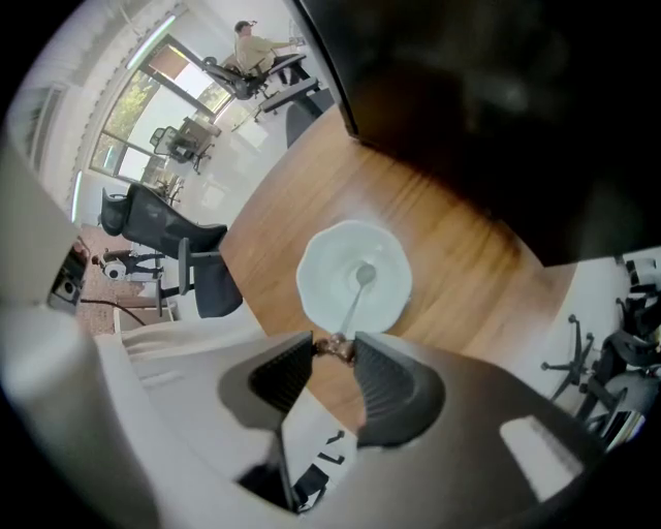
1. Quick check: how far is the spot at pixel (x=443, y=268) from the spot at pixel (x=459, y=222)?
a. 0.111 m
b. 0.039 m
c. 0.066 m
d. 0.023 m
c
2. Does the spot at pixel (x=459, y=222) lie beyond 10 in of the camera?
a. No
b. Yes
a
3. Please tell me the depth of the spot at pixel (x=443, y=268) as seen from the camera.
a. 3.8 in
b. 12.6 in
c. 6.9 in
c
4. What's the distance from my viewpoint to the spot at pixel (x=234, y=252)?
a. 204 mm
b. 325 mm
b
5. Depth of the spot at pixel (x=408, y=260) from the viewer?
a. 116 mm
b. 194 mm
b
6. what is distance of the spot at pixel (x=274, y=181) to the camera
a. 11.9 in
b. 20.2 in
a
